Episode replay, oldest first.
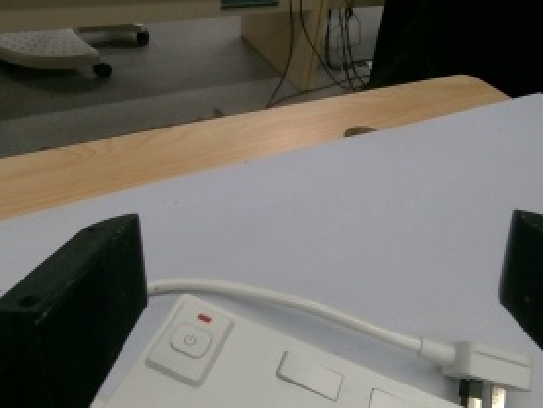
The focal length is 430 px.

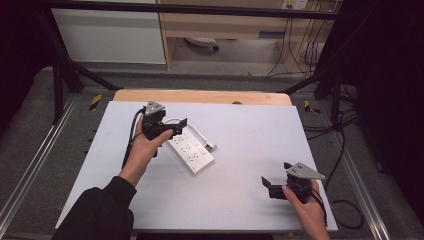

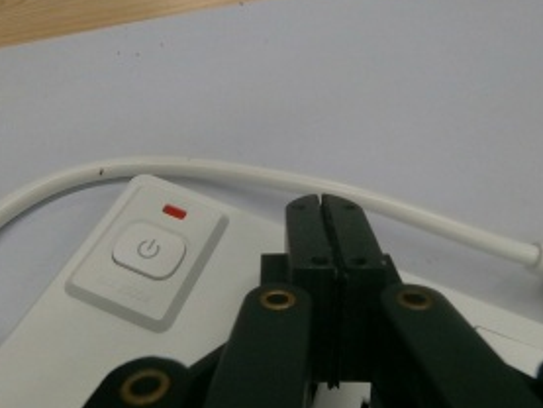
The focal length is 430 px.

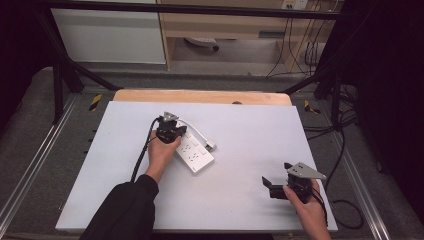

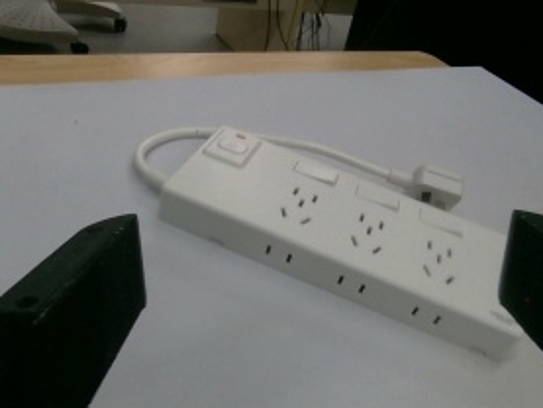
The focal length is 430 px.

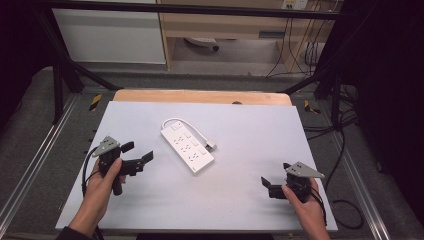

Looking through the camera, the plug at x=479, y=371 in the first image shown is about twenty centimetres away.
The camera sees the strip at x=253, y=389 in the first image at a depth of nineteen centimetres.
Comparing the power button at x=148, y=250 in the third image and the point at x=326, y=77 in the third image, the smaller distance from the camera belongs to the power button at x=148, y=250 in the third image.
